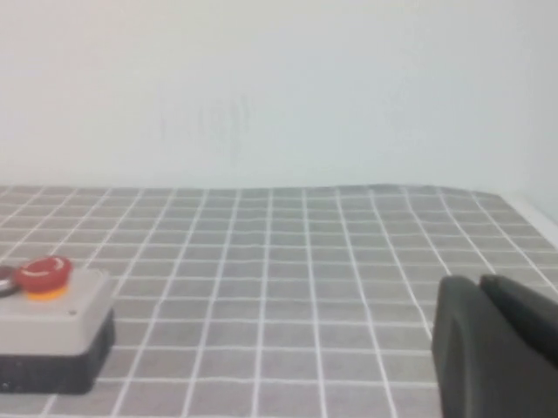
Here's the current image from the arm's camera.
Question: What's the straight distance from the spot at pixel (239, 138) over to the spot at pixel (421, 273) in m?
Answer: 0.343 m

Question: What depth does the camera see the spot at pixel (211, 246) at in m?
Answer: 0.608 m

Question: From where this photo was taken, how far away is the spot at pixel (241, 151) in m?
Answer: 0.776 m

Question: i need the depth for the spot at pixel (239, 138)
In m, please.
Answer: 0.769 m

